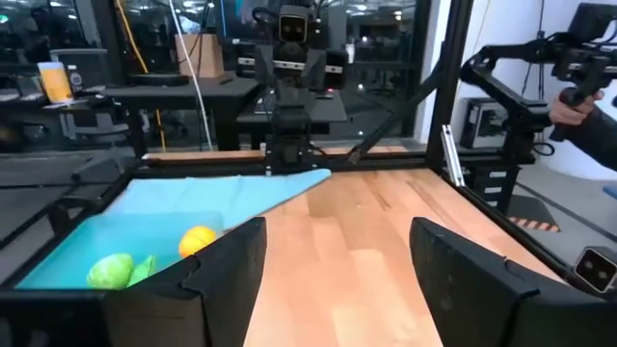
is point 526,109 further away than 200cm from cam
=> no
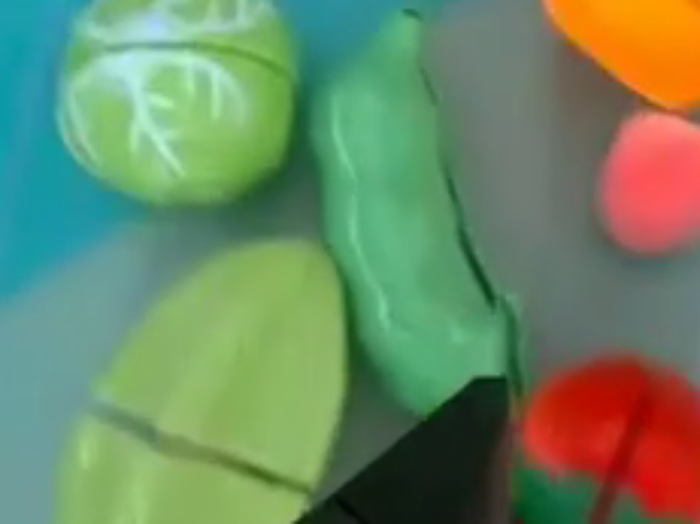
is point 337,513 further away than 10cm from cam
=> no
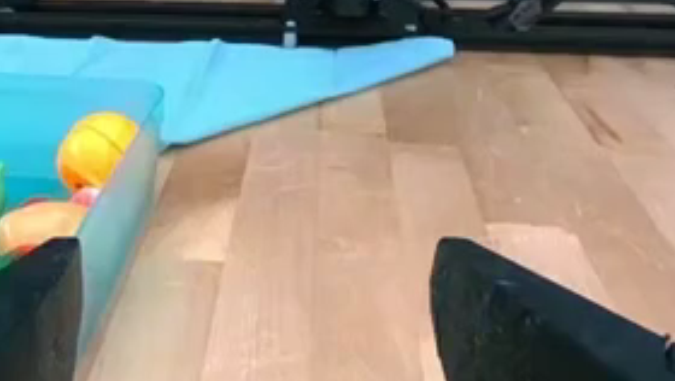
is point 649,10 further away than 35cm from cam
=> yes
